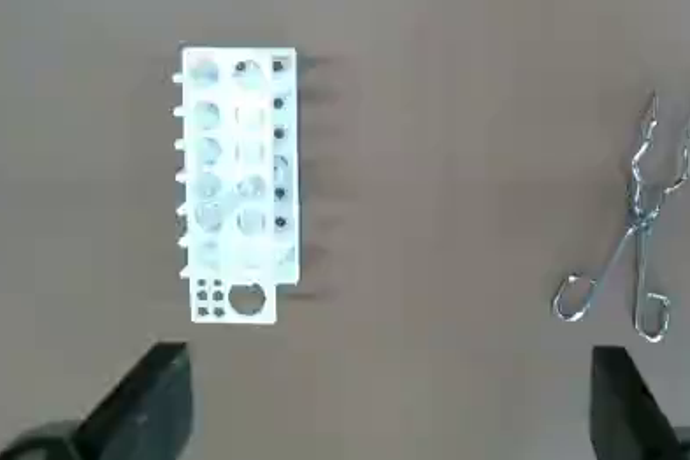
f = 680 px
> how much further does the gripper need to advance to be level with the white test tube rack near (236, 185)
37.9 centimetres
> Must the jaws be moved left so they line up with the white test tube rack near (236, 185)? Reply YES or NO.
YES
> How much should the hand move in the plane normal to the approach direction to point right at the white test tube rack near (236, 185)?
left by 15.3 centimetres and down by 3.8 centimetres
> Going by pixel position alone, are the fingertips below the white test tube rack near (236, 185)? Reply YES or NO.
YES
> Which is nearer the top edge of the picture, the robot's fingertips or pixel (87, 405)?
the robot's fingertips
